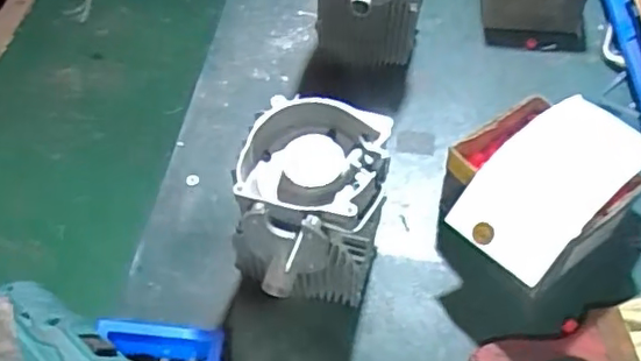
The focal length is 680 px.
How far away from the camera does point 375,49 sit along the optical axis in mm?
861

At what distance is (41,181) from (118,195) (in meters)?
0.199

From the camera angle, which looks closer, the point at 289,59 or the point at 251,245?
the point at 251,245

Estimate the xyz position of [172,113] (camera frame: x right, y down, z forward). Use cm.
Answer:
(-39.3, -18.0, 179.9)

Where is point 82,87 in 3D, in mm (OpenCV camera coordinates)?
(-647, -253, 1833)

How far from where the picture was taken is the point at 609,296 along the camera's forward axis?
69.9 centimetres

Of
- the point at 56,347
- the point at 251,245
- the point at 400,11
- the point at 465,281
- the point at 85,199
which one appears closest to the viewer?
the point at 56,347

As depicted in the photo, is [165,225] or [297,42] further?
[297,42]

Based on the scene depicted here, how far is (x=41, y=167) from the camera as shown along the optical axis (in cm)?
176.2

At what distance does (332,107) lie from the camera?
0.585 meters

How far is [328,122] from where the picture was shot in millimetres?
595

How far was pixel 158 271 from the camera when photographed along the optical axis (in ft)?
2.407

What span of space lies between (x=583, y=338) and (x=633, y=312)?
2.52 inches

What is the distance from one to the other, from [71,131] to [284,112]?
1325 millimetres

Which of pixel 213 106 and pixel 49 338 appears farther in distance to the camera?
pixel 213 106

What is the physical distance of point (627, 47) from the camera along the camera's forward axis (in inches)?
33.94

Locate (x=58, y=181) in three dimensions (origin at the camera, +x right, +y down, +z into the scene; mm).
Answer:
(-675, 0, 1759)

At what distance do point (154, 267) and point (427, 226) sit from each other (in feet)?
0.992

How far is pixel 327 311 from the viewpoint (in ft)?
2.262

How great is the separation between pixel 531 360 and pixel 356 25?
1.401ft

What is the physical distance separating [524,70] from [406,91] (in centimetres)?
16.6

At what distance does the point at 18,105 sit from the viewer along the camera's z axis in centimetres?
179.2

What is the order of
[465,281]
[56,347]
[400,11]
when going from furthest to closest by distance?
[400,11], [465,281], [56,347]
